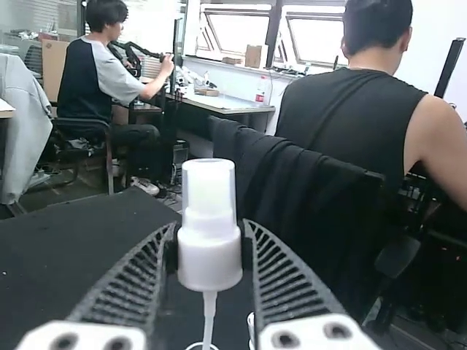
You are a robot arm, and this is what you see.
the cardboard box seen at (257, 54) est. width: 0.16 meters.
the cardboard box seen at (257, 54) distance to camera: 2.39 meters.
